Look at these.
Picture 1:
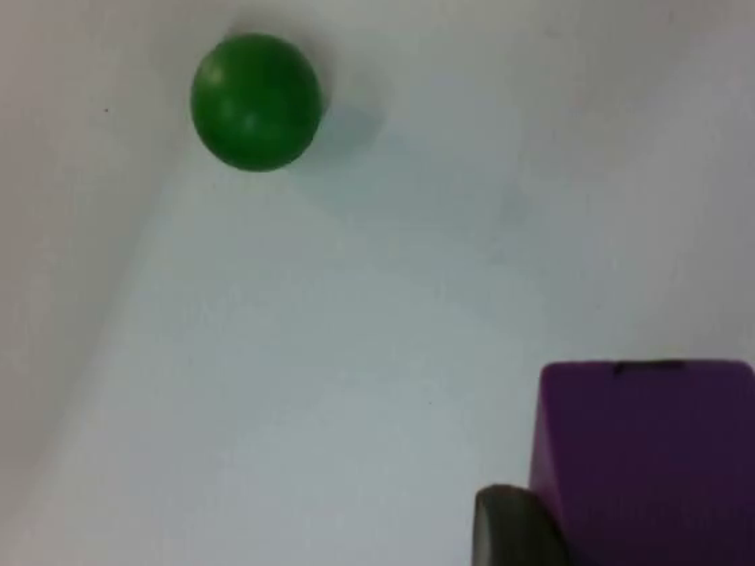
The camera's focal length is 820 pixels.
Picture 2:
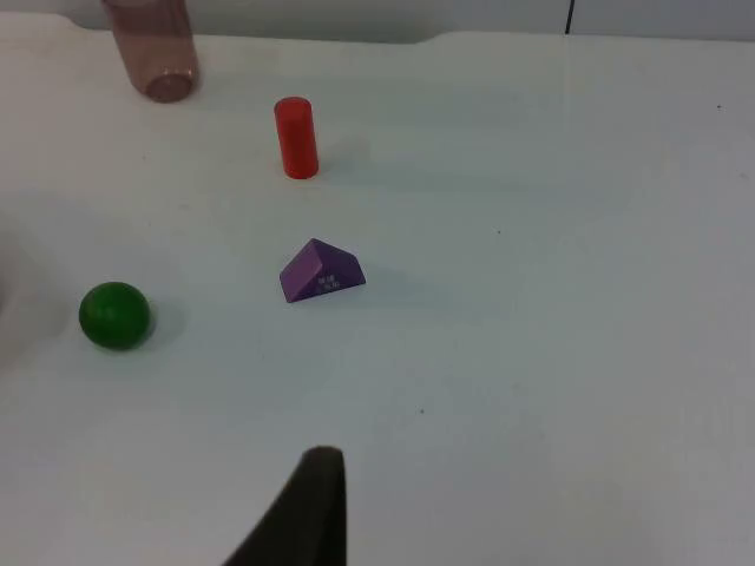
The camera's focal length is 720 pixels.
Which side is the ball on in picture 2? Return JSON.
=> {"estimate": "left"}
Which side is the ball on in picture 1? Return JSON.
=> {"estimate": "left"}
